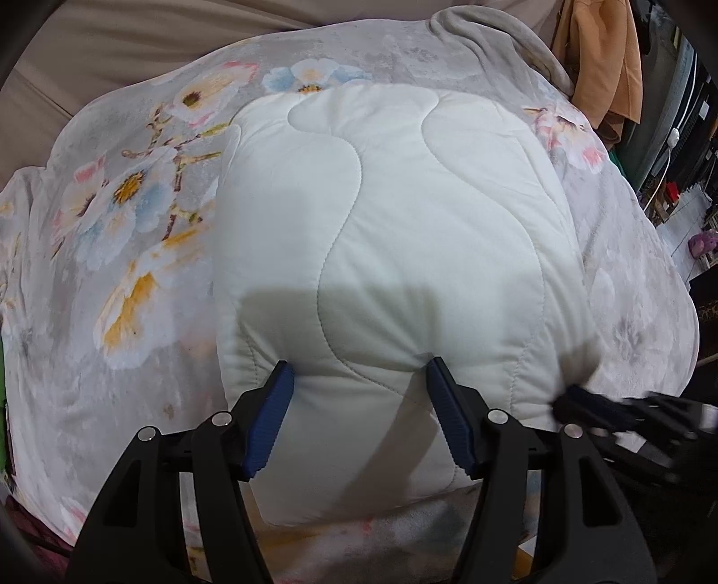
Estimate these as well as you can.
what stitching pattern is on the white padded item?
Wavy curved lines
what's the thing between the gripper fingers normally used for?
It's bedding, normally used for padding or keeping warm when resting.
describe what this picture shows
A black gripper with blue-padded fingers is over a folded white quilted item lying on a grey floral cloth, with clothes and clutter off to the right.
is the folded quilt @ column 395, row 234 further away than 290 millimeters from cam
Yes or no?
no
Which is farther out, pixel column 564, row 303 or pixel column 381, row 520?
pixel column 381, row 520
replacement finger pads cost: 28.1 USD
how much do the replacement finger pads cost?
The replacement finger pads cost 28.1 USD.
